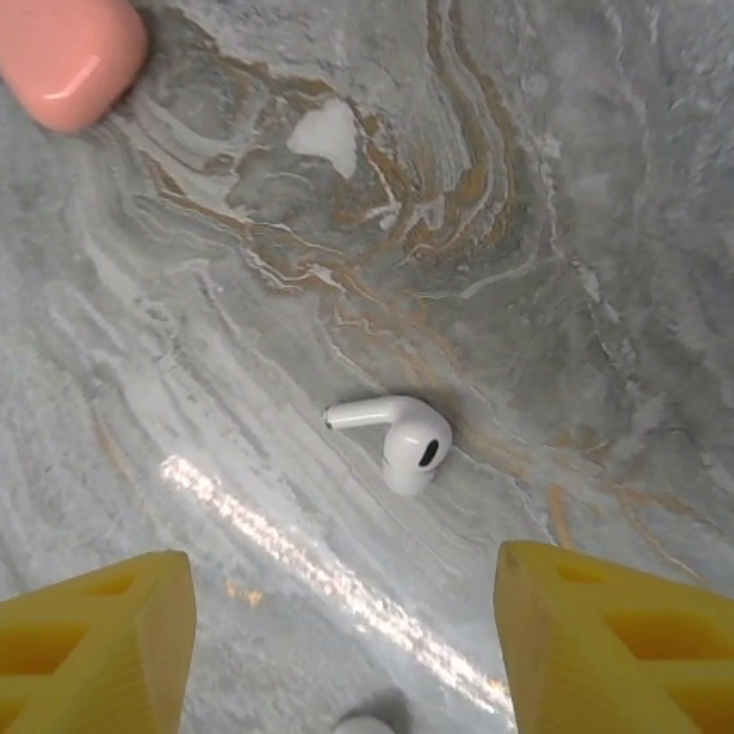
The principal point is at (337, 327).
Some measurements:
Using camera axes x right, y down, z forward, what displacement in cm would take the gripper's fingertips to the loose white earbud?
Answer:
(1.3, -1.0, 6.2)
